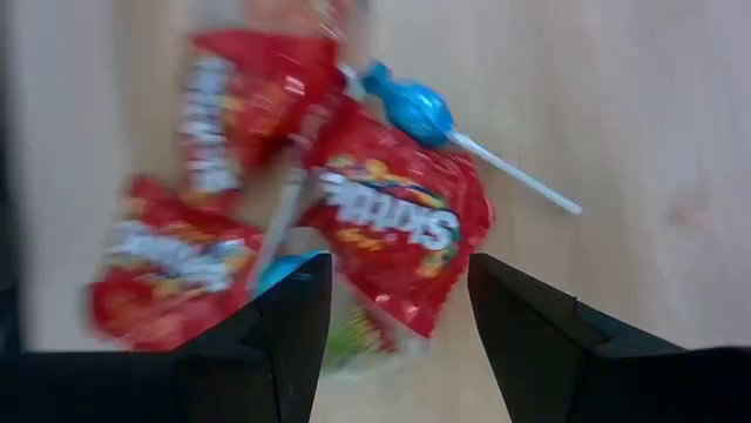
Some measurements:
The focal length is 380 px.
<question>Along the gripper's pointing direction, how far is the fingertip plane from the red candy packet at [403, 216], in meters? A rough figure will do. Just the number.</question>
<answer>0.03</answer>
